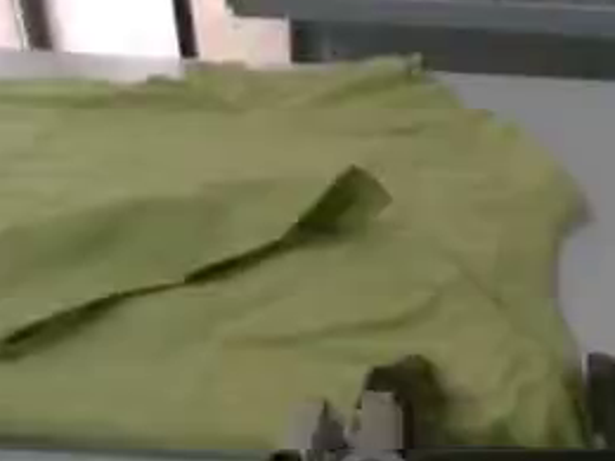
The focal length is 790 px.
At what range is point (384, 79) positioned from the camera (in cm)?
49.2

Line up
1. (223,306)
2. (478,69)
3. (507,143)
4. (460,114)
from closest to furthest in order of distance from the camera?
1. (223,306)
2. (507,143)
3. (460,114)
4. (478,69)

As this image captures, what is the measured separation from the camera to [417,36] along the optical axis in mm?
1396

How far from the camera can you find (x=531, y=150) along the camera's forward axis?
0.375 m

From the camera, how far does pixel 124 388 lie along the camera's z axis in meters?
0.245

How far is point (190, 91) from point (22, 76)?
131mm

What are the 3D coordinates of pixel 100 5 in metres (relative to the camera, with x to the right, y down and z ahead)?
(-0.441, -0.496, 1.869)

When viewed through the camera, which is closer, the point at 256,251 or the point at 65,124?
the point at 256,251

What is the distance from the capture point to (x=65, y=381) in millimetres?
251

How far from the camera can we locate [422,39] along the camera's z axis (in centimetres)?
139.6

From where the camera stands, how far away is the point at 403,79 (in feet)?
1.629

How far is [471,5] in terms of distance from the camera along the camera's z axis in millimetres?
1006

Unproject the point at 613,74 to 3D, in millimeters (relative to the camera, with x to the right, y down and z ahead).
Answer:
(546, -282, 1330)

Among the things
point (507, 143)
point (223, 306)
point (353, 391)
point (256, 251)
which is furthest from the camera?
point (507, 143)

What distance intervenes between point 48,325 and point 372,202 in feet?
0.425

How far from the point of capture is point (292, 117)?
453 millimetres

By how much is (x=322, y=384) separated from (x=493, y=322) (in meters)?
0.060

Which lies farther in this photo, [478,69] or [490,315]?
[478,69]

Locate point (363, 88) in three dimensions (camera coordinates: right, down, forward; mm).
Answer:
(35, -86, 483)

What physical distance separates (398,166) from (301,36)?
1.139 metres

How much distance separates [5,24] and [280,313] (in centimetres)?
190.2

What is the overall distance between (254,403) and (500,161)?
19.6 cm

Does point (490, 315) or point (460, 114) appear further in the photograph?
point (460, 114)
